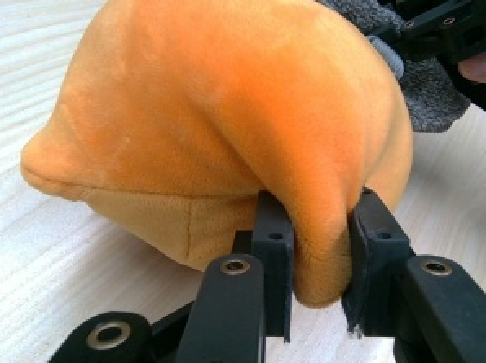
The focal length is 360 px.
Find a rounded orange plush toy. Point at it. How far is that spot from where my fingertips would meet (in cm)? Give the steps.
Where the fingertips would meet: pixel (313, 218), depth ~ 11.4 cm
Rounded orange plush toy: pixel (224, 129), depth ~ 8.4 cm
Ahead = object depth - fingertip depth = 8.4 - 11.4 = -3.0 cm
Right of the fingertips ~ -2.4 cm
Down from the fingertips ~ -2.3 cm
Straight-line distance = sqrt(ahead**2 + right**2 + down**2) = sqrt((-3.0)**2 + (-2.4)**2 + (-2.3)**2) = 4.5 cm
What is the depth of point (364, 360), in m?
0.163
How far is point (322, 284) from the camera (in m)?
0.088
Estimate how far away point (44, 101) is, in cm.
19.4
